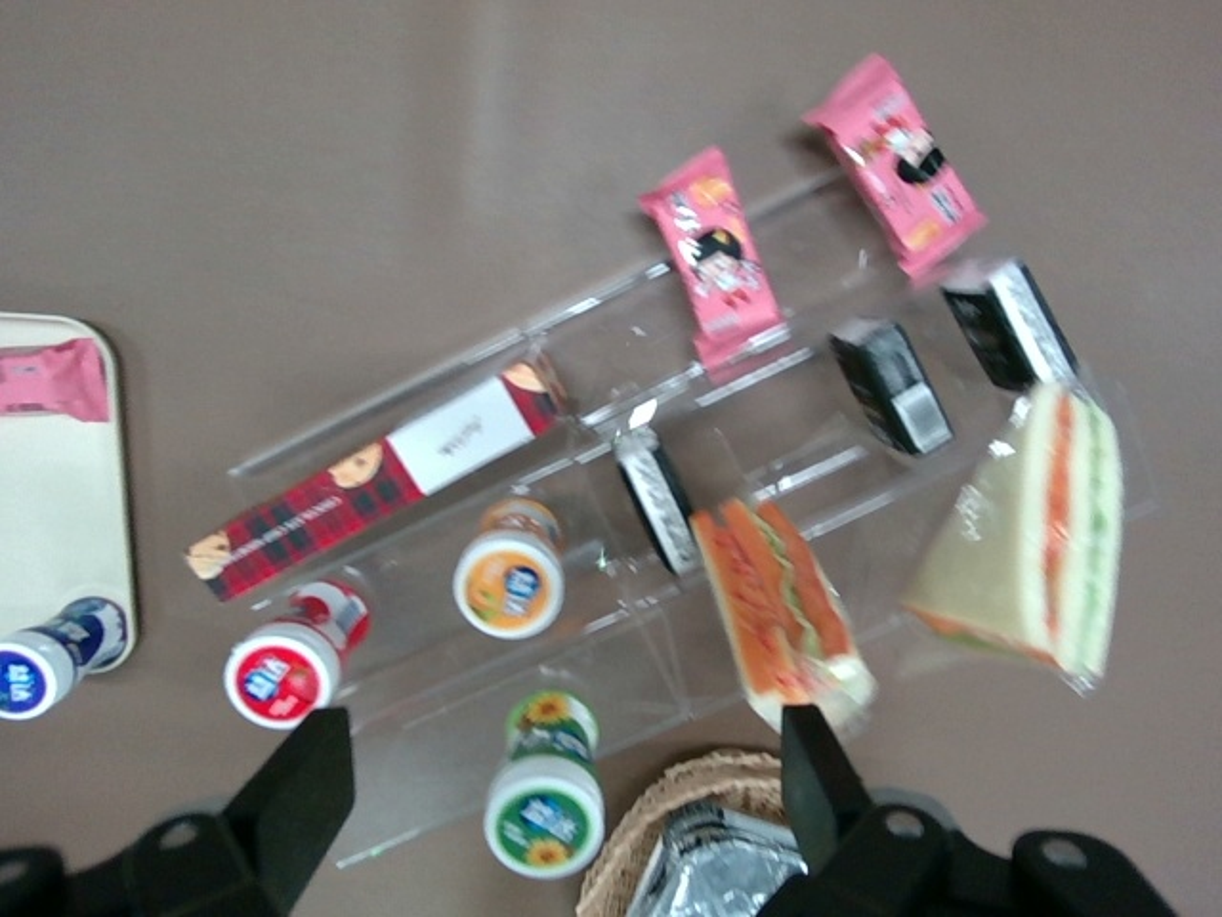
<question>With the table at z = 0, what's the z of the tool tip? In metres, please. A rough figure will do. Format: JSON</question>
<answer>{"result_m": 0.39}</answer>
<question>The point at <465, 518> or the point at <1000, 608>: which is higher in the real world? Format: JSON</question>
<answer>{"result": "point at <1000, 608>"}</answer>
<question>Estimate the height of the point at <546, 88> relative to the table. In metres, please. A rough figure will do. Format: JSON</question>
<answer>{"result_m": 0.00}</answer>
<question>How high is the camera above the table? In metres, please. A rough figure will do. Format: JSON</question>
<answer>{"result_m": 0.53}</answer>
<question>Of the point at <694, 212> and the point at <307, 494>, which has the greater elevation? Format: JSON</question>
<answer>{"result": "point at <307, 494>"}</answer>
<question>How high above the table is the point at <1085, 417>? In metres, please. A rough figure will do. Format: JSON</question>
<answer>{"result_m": 0.17}</answer>
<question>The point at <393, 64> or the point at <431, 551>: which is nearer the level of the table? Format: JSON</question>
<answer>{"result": "point at <393, 64>"}</answer>
